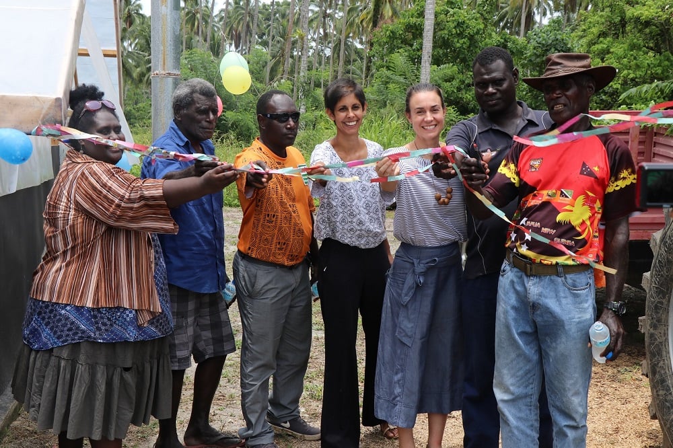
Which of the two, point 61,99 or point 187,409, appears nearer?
point 61,99

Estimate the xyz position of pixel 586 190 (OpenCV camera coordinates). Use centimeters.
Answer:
(105, -14, 281)

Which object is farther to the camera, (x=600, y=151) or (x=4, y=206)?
(x=4, y=206)

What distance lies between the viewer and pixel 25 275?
4.89 m

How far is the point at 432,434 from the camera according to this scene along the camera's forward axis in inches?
145

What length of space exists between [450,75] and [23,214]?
16.5 metres

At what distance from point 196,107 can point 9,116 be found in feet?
3.09

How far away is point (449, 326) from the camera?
359 centimetres

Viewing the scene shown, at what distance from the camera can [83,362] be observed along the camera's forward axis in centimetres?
292

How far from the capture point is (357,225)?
3723 mm

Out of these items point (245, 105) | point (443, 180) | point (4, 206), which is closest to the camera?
point (443, 180)

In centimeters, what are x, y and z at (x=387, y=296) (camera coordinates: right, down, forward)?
(28, 40, 367)

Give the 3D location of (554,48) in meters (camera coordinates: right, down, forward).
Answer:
(5.83, -4.68, 17.81)

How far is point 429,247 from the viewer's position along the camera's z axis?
355cm

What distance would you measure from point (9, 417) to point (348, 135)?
8.82 feet

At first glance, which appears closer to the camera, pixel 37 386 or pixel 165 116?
pixel 37 386

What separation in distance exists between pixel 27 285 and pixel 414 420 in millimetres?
3077

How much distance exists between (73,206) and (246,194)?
91 cm

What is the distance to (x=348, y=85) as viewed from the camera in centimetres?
384

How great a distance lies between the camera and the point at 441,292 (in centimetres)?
358

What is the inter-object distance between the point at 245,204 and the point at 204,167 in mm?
730

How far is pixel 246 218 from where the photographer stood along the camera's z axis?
377 centimetres

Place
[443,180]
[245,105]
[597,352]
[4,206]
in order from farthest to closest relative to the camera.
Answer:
[245,105]
[4,206]
[443,180]
[597,352]
